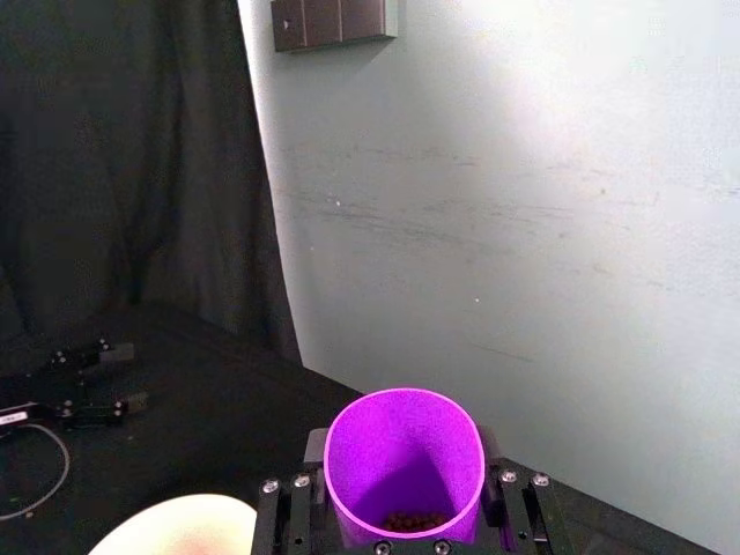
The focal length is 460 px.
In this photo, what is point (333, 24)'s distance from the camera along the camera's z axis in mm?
781

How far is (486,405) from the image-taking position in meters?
0.865

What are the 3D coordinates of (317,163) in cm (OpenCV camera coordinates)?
(-10.8, -23.8, 94.5)

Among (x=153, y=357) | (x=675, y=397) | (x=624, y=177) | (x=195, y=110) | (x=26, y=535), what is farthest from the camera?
(x=195, y=110)

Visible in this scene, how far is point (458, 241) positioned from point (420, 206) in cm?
9.5

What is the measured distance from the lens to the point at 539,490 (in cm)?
13.3

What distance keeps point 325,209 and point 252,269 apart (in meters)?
0.213

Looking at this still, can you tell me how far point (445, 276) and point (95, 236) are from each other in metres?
0.662

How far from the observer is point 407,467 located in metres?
0.170

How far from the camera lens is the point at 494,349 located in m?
0.813

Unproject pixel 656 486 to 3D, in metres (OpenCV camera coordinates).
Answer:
(0.451, 0.328, 0.710)

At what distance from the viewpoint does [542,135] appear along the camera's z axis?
2.152 ft

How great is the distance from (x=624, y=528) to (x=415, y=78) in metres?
0.675

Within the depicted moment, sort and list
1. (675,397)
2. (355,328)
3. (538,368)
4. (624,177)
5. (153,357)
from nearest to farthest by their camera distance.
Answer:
(624,177) → (675,397) → (153,357) → (538,368) → (355,328)

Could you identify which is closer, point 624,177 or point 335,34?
point 624,177

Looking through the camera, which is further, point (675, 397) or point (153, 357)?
point (153, 357)

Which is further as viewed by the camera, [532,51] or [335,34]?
[335,34]

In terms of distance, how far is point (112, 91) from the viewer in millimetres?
816

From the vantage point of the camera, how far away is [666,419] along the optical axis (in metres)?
0.668

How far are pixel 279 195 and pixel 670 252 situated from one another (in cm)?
77.2

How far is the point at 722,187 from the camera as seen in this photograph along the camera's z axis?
1.791 feet

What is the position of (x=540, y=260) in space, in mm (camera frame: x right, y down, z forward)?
(268, -27, 713)

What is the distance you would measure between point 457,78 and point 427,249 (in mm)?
291
